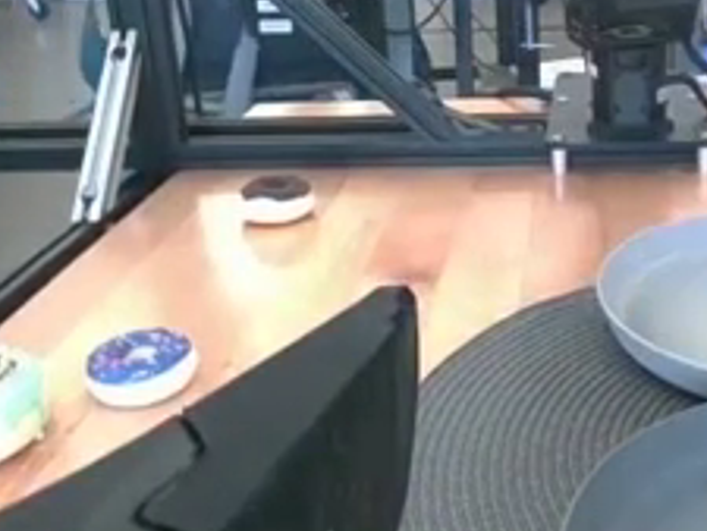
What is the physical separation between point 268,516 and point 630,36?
682 millimetres

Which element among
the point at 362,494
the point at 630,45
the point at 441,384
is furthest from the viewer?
the point at 630,45

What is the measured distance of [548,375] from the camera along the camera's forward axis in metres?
0.467

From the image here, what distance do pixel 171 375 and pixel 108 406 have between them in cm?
3.0

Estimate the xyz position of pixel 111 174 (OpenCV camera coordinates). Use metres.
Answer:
(-0.163, -0.065, 0.750)

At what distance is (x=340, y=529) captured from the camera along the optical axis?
8.5 cm

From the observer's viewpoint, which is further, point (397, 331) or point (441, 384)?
point (441, 384)

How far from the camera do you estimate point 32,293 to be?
2.086 feet

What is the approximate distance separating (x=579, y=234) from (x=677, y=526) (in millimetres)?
288

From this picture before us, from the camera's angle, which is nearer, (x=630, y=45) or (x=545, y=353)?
(x=545, y=353)

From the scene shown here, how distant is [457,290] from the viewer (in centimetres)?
56.7

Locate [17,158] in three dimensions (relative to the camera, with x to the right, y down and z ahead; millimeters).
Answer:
(-261, -88, 871)

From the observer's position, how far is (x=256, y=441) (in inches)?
2.93

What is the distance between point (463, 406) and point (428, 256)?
17.5 cm

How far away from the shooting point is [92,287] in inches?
24.46

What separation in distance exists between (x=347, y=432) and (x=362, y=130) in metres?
0.725

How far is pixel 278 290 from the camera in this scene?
0.593 m

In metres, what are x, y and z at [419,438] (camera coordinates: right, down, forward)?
(0.029, 0.072, 0.434)

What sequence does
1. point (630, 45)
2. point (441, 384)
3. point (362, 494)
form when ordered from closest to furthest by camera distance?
point (362, 494)
point (441, 384)
point (630, 45)

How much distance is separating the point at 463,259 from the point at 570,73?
0.249 metres

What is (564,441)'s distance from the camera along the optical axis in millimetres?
418

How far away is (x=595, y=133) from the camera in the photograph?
739 mm

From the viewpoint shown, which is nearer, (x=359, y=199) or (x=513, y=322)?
(x=513, y=322)
